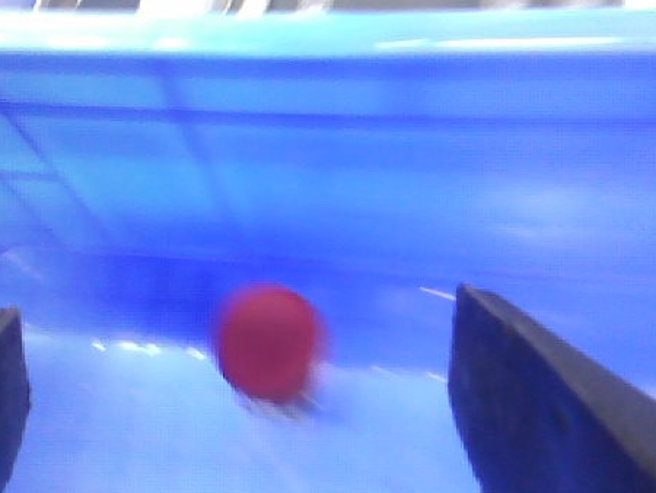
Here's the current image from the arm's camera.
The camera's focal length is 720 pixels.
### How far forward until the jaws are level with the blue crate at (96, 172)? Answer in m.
Approximately 0.174 m.

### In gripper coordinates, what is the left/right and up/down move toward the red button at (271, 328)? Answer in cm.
Right by 1.4 cm, down by 7.9 cm.

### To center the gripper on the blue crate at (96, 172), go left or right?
Left.

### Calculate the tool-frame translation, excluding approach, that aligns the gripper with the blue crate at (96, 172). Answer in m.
Left by 0.056 m, down by 0.039 m.

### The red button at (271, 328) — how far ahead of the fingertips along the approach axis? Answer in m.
Approximately 0.123 m.

